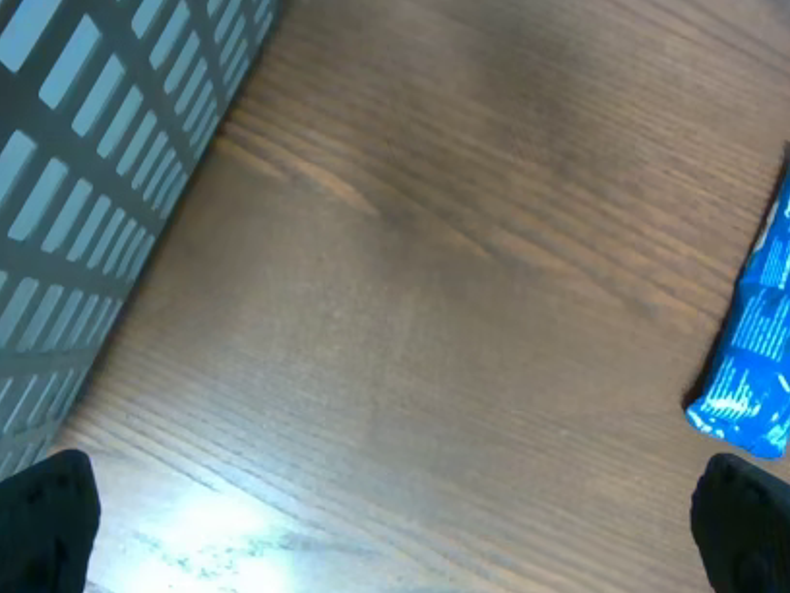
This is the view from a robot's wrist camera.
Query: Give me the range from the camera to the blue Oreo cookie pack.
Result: Somewhere near 371 mm.
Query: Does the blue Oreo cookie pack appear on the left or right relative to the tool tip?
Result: For the blue Oreo cookie pack, it's right.
